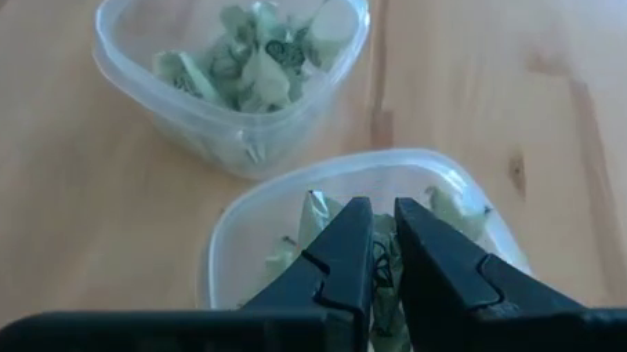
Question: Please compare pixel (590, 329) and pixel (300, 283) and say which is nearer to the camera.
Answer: Pixel (590, 329)

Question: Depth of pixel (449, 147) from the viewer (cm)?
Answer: 20.9 centimeters

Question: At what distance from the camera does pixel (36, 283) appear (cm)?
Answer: 16.7 centimeters

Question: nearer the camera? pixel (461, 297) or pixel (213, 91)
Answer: Pixel (461, 297)

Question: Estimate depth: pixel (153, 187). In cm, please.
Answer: 18.7 centimeters

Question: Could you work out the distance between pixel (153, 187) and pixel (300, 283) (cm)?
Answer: 13.7 centimeters

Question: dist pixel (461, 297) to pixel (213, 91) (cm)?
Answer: 13.1 centimeters

